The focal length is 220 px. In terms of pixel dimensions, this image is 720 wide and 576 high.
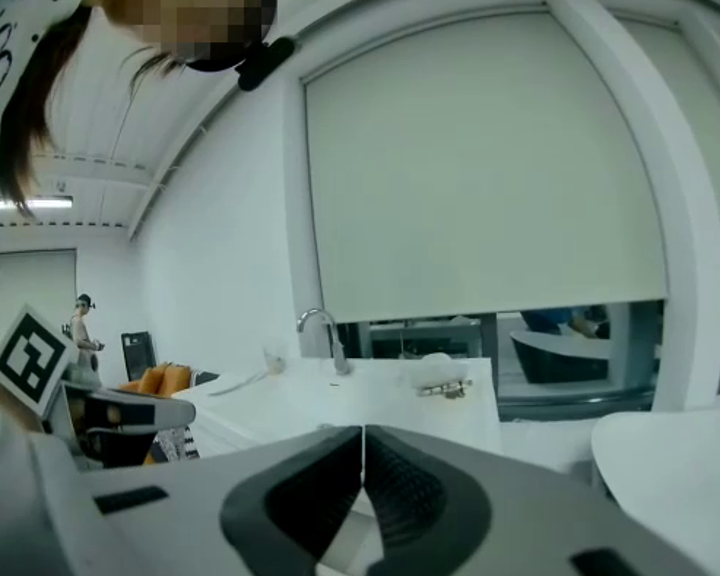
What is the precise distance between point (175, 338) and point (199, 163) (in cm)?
160.1

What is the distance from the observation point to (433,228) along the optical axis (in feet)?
2.823

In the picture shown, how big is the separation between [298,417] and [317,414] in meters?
0.054

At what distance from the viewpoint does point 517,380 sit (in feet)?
3.837

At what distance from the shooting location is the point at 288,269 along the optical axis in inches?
38.79

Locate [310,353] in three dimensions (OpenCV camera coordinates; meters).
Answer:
(-0.241, 0.310, 1.017)

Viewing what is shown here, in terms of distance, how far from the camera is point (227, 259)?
1230 millimetres

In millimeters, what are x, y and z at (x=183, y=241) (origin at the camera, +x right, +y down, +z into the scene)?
(-1490, -418, 1591)

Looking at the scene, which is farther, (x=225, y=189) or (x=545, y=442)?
(x=225, y=189)

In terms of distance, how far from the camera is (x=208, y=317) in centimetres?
137.7

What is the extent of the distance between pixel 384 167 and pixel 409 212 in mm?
255

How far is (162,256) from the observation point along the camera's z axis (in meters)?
1.894

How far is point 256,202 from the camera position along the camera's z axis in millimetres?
1095

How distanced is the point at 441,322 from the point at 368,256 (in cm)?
78.1

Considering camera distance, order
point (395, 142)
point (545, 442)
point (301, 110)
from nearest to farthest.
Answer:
point (545, 442) < point (395, 142) < point (301, 110)

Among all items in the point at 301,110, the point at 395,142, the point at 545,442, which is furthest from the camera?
the point at 301,110

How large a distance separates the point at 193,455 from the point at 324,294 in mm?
1065

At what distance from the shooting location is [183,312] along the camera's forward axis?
162.2 cm

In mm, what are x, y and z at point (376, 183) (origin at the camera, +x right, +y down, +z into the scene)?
(71, -479, 970)

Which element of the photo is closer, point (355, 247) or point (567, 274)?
point (567, 274)

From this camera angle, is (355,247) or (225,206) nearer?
(355,247)

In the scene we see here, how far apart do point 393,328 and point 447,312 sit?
0.741m

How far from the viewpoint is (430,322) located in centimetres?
148.6
